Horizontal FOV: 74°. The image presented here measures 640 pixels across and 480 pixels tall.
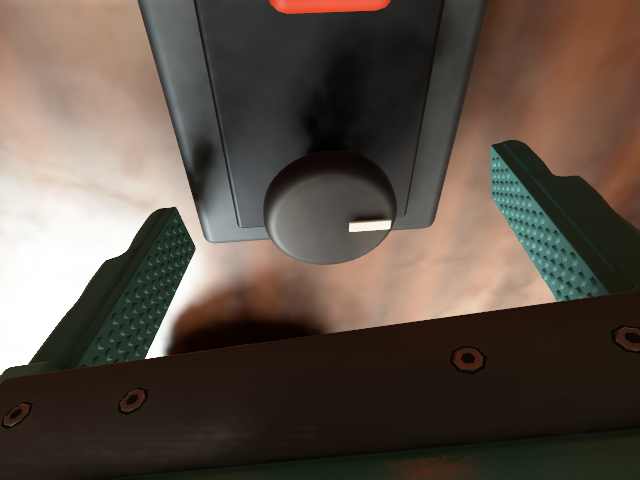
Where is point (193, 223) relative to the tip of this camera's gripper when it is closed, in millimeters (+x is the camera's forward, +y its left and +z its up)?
(52, 65, -6)

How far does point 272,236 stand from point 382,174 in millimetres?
39

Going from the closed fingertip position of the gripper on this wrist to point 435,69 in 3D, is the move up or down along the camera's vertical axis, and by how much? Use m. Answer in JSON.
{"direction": "up", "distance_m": 0.039}

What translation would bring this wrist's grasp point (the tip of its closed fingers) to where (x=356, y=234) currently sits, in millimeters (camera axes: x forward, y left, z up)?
(-18, -8, -12)

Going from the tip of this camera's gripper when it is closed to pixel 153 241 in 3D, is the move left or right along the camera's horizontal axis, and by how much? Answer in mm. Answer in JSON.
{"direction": "left", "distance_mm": 57}

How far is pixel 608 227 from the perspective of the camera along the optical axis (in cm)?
9.1

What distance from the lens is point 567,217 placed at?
9.8 centimetres

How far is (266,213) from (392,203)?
0.038 metres

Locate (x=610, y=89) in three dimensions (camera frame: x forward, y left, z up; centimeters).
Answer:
(17.7, -12.2, 6.3)

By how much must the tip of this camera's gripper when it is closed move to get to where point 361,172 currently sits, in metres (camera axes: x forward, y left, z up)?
(-0.033, -0.008, 0.005)

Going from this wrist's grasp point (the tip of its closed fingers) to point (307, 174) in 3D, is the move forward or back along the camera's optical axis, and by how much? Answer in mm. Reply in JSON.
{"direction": "back", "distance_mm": 35}

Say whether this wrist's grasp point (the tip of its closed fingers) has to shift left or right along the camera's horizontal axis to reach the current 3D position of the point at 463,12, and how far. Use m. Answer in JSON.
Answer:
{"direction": "right", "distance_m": 0.038}

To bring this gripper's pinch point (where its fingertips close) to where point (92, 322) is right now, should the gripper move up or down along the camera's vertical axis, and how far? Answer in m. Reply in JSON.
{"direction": "down", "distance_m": 0.035}

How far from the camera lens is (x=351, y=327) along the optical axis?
28.2 cm

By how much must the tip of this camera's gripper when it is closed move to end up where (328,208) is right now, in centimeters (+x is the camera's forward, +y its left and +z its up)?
(-2.7, 0.1, -0.5)

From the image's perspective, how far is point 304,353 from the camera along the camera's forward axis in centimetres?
6.5

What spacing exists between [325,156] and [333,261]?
3.8 centimetres

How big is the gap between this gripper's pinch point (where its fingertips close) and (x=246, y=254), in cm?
8.5

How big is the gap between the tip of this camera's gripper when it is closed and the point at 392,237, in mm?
82

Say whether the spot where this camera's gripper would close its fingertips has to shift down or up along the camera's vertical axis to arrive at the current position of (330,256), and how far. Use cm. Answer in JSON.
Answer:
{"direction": "down", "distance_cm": 2.0}
